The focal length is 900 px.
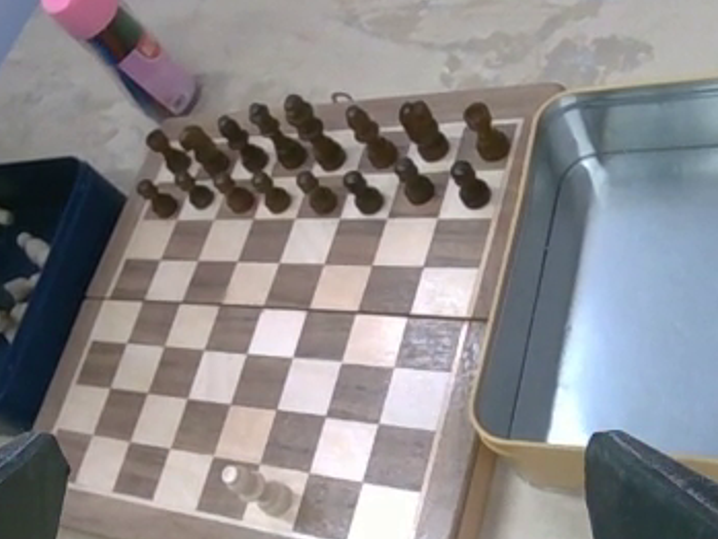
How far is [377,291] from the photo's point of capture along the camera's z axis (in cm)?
47.1

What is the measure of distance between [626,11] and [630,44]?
0.99 inches

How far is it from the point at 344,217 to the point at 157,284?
129mm

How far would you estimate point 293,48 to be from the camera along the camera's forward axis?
0.649 m

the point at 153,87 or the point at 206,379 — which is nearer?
the point at 206,379

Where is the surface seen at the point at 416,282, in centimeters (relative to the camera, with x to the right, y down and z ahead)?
(2.9, 0.8, 46.2)

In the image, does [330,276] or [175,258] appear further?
[175,258]

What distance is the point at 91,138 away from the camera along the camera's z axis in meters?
0.707

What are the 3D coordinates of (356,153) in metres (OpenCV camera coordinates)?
(-0.002, -0.066, 0.530)

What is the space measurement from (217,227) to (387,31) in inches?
7.07

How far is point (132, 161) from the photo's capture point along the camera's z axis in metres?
0.669

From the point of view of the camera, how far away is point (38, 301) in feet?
1.799

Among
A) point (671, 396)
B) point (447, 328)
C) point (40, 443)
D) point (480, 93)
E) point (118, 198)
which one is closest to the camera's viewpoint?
point (40, 443)

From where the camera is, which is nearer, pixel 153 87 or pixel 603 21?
pixel 603 21

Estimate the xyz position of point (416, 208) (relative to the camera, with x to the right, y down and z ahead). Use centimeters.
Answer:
(3.0, -3.2, 48.7)

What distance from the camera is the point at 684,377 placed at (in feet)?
1.309

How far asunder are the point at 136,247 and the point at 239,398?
0.152 metres

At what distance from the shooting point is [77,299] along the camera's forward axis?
1.876ft

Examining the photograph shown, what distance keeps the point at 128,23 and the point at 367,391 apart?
1.056 feet

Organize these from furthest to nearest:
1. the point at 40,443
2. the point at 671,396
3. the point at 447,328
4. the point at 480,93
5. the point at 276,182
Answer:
1. the point at 276,182
2. the point at 480,93
3. the point at 447,328
4. the point at 671,396
5. the point at 40,443

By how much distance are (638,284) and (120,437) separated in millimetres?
292

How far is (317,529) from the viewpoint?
41.5 cm

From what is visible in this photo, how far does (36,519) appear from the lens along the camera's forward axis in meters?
0.130
